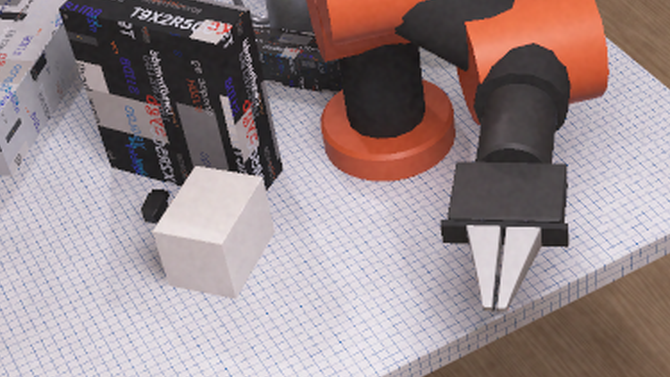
the spot at pixel 318,61 depth (from camera): 1.45 m
the spot at pixel 540,133 vs the spot at pixel 158,150 farther: the spot at pixel 158,150
the spot at pixel 327,113 observed depth: 1.40 m
camera range to the spot at pixel 13,124: 1.43 m
distance from camera to the spot at pixel 406,142: 1.35 m
lens-to-spot at pixel 554,8 distance: 1.15 m
true distance the spot at pixel 406,142 to the spot at pixel 327,113: 0.10 m
